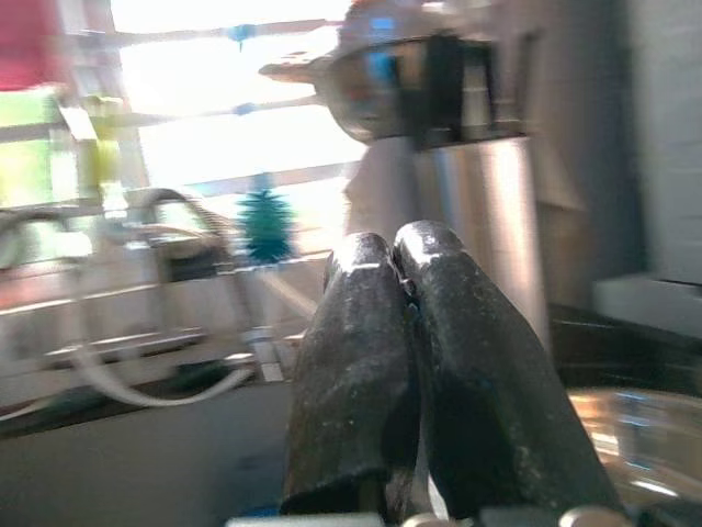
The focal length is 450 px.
(1) is pixel <459, 259> nearer to camera compared to pixel <40, 261>
Solution: yes
(2) Say how much deeper pixel <222, 320> sits than pixel <388, 326>. No need to be exact.
Solution: 20 inches
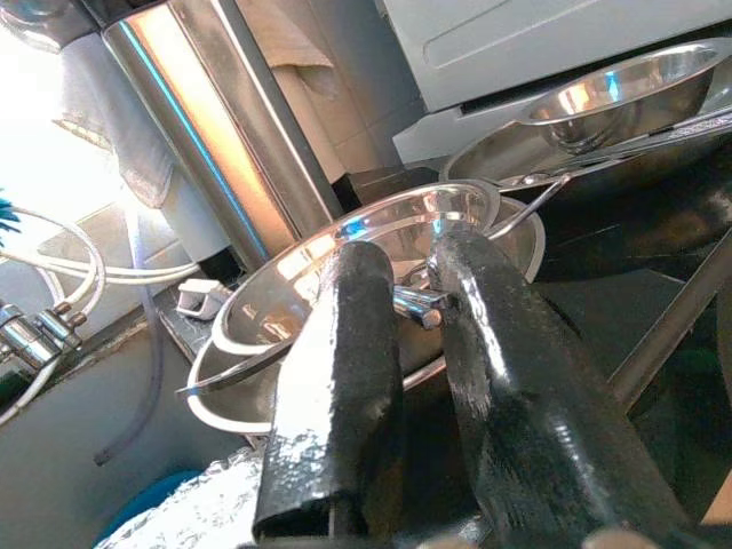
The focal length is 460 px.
(3) is pixel <607, 37> nearer to camera compared to pixel <418, 169>
Solution: yes
(4) Say how much deeper pixel <165, 321> sits than pixel <601, 235>. No need to be exact.
Solution: 10 inches
